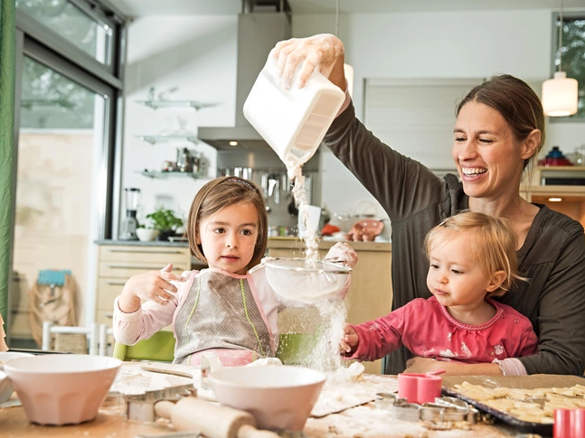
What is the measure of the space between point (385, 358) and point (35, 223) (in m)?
3.10

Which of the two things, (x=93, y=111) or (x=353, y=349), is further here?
(x=93, y=111)

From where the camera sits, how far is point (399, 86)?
16.7ft

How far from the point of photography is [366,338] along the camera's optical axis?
1.44 m

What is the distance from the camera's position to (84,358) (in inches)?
35.4

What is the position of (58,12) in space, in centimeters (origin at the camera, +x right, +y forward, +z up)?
(-159, 425, 141)

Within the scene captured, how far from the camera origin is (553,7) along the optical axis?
16.2 feet

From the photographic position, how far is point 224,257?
161 cm

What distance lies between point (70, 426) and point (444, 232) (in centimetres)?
100

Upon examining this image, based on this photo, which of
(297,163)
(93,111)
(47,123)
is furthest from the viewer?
(93,111)

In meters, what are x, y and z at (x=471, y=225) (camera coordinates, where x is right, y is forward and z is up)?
(0.43, 1.49, -0.02)

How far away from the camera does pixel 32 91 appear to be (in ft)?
13.4

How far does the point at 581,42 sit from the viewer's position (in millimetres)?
5026

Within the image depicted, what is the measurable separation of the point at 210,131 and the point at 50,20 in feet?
4.21

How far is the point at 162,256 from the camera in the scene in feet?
14.5

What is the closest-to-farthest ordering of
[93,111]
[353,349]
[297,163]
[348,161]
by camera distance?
1. [297,163]
2. [353,349]
3. [348,161]
4. [93,111]

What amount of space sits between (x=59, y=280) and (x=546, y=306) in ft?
12.5

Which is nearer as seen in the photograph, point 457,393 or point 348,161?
point 457,393

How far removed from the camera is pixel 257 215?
1.66 meters

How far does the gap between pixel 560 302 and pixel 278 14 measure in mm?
3938

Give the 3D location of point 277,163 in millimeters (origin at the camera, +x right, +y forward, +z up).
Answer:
(-125, 5071, 447)

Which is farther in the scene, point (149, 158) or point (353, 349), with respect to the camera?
point (149, 158)

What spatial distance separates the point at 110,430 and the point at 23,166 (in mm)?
3705
